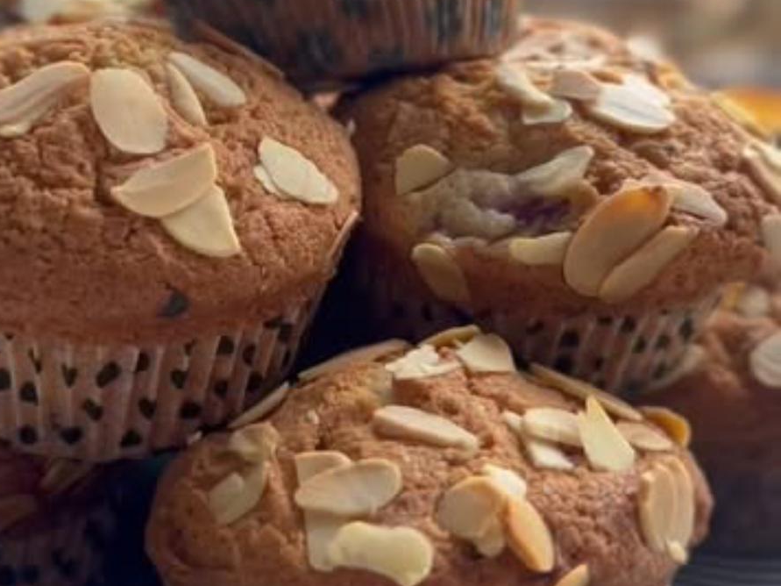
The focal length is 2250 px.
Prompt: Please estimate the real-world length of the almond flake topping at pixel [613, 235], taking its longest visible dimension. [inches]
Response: 0.8 inches

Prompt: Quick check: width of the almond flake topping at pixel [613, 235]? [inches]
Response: 0.3 inches

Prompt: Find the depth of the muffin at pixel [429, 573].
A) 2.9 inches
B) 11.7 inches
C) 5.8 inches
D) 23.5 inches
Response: B) 11.7 inches

